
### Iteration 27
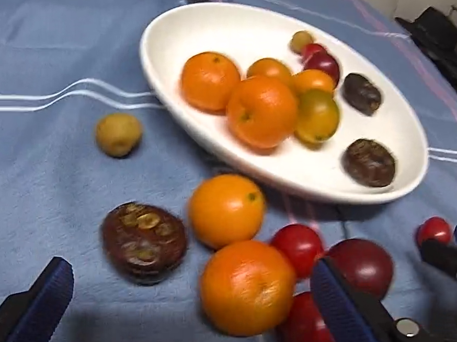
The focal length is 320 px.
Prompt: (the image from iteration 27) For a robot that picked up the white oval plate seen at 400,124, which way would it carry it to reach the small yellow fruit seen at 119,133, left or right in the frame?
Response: left

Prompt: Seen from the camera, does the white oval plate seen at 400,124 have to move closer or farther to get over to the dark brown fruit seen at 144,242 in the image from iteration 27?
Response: closer


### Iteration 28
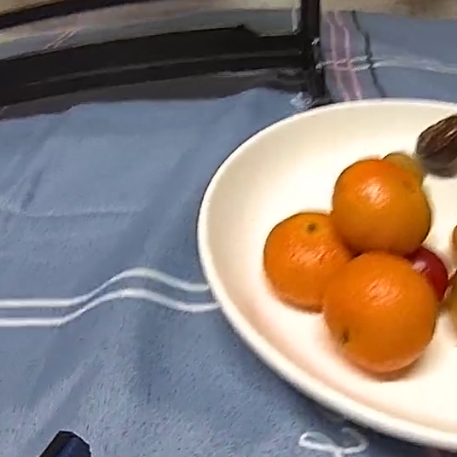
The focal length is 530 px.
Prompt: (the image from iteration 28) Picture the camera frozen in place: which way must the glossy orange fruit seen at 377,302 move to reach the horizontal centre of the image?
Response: left

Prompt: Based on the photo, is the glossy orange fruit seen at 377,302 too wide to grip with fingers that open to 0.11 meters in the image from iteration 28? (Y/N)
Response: N

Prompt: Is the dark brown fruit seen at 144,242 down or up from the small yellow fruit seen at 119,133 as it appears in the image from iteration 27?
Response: down

